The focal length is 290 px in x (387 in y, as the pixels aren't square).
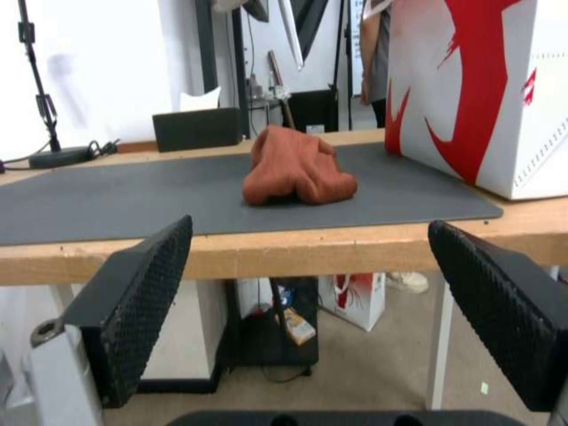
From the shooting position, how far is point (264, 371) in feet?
4.096

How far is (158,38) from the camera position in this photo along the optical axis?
0.884m

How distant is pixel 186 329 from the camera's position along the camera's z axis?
1.133 meters

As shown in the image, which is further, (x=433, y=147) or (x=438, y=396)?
(x=438, y=396)

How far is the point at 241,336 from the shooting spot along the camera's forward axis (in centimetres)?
132.4

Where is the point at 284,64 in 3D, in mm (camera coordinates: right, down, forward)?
(10, -1111, 2845)

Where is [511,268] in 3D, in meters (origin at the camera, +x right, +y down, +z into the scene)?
(0.067, 0.012, 0.084)

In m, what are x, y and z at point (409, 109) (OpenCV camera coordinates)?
(0.186, -0.116, 0.424)

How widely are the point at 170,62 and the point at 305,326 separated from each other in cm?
96.3

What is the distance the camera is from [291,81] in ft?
9.461

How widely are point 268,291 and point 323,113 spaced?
72.39 inches

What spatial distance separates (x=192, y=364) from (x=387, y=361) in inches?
32.24

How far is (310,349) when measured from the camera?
3.986ft

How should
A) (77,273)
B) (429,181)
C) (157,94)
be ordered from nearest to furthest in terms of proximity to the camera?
(77,273), (429,181), (157,94)

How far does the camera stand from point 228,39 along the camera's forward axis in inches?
50.29

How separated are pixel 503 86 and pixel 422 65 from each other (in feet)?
0.395

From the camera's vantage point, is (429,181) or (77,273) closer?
(77,273)

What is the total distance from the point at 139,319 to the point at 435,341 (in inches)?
43.12

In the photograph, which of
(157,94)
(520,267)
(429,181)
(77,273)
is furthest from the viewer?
(157,94)

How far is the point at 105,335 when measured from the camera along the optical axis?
0.223 ft

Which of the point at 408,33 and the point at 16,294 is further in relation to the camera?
the point at 16,294

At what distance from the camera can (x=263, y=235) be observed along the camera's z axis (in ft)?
0.889

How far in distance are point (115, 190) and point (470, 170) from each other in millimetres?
515
